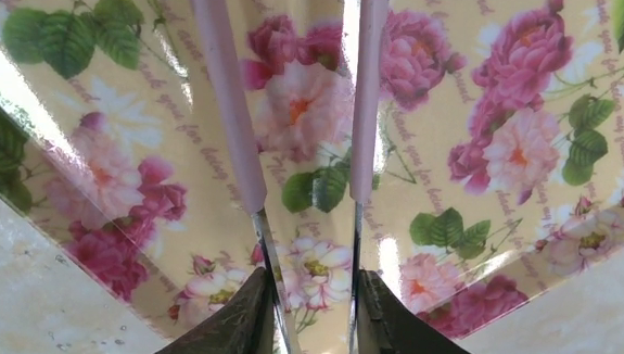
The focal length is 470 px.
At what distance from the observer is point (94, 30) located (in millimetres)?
133

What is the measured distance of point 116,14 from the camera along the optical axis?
0.132 metres

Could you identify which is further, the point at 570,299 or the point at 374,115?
the point at 570,299

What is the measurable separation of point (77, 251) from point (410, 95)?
0.383ft

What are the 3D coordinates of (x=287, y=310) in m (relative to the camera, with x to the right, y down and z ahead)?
(-0.010, 0.054, 0.186)

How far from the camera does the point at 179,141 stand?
150 millimetres

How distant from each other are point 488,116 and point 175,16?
105mm

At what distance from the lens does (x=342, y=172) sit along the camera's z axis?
0.162 metres

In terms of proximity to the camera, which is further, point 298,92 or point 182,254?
point 182,254

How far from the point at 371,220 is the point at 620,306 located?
5.88 inches

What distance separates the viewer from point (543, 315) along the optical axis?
0.216 metres

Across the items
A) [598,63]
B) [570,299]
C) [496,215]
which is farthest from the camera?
[570,299]

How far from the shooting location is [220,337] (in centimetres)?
8.9

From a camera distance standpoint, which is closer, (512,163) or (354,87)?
(354,87)

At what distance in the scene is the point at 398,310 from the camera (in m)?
0.104

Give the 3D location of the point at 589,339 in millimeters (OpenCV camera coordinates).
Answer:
(144, 84, 230)

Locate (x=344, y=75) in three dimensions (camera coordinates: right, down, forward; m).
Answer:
(0.010, -0.031, 0.147)

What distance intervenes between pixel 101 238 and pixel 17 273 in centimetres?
3.8

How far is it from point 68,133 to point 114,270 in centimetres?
4.6

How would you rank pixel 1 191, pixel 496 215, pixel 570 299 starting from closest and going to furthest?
pixel 1 191, pixel 496 215, pixel 570 299

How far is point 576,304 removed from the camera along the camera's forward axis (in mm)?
216

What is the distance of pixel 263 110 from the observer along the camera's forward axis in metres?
0.148

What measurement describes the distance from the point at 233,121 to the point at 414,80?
0.058 m
